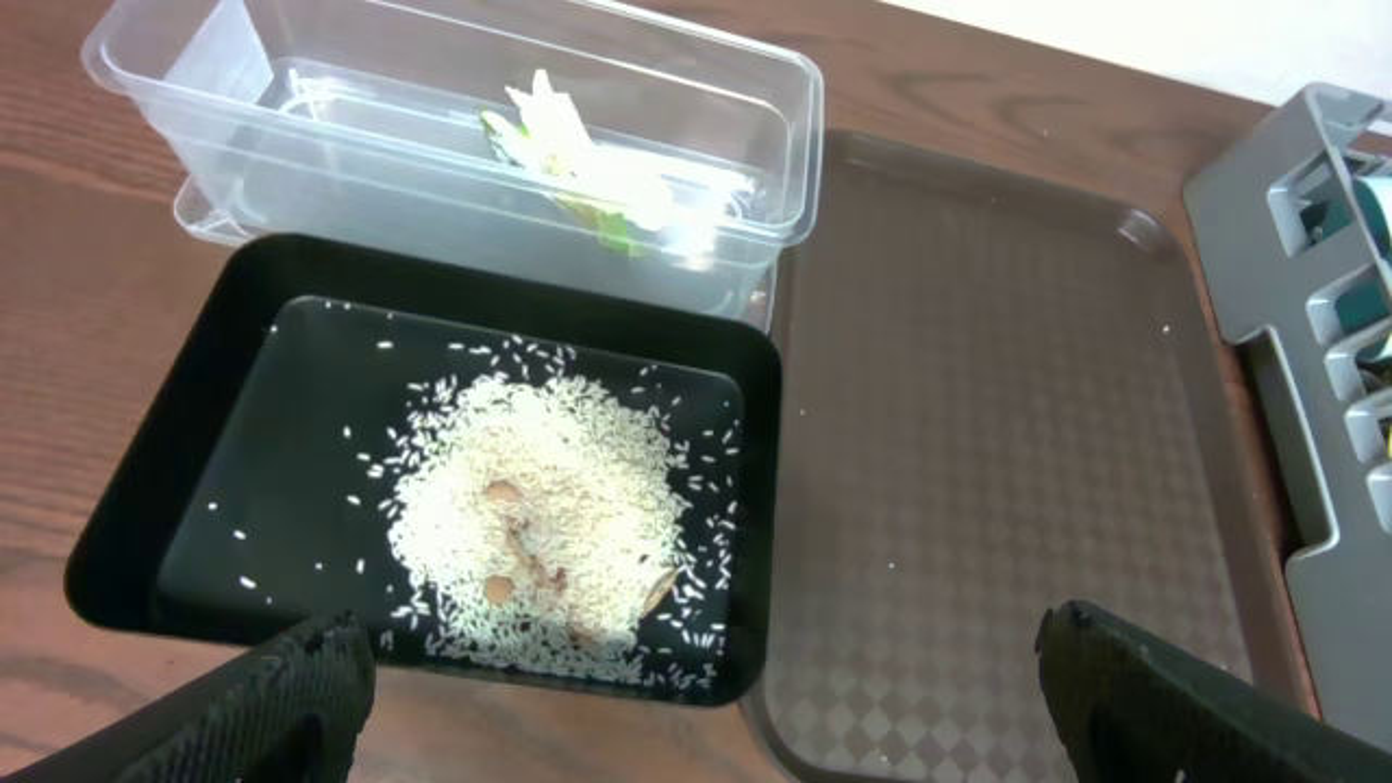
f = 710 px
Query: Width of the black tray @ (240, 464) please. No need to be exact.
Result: Roughly 19 centimeters.
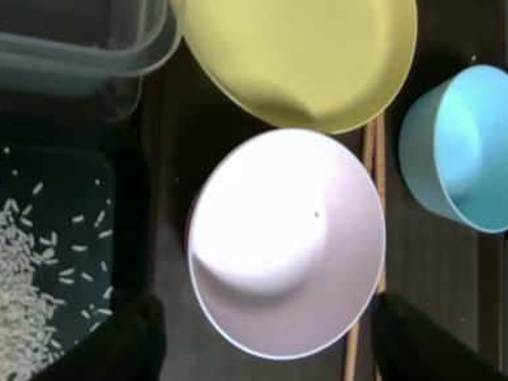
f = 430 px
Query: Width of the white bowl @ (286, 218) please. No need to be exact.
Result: Roughly 11 centimeters.
